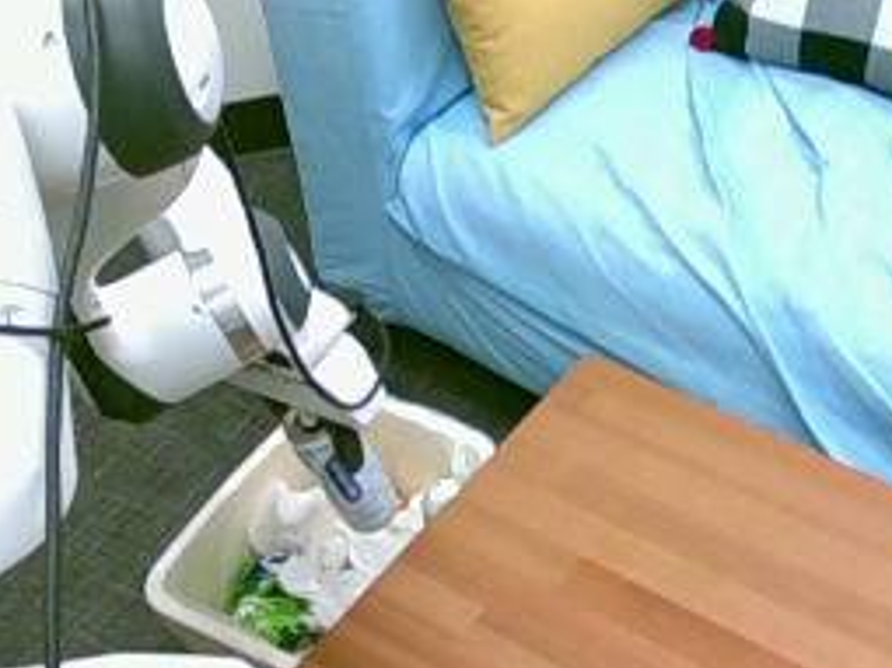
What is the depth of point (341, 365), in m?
1.109
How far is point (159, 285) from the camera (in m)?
0.969
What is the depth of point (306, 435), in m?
1.268
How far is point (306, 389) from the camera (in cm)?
114.6
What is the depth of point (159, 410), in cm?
98.1
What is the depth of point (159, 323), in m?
0.958
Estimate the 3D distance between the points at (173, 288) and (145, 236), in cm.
15.1
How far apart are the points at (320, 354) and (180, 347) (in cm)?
15.7
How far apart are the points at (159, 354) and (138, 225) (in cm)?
16.5
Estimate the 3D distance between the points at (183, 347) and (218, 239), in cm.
8.2
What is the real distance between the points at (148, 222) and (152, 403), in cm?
19.9
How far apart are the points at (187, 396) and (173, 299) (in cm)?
7.3
